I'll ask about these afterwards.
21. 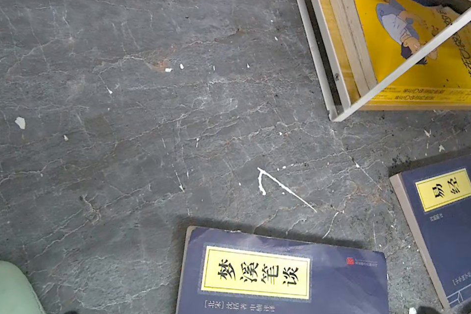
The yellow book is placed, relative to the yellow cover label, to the right in this shot.
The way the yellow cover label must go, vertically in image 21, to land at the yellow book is up.
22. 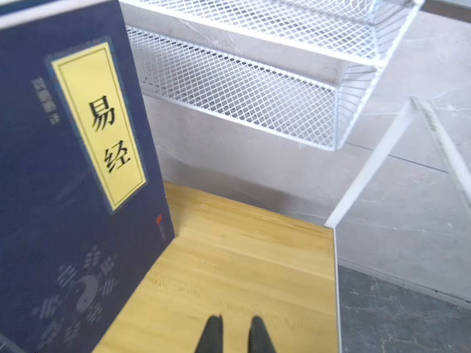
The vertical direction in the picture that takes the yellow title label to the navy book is down.
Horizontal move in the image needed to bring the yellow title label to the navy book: left.
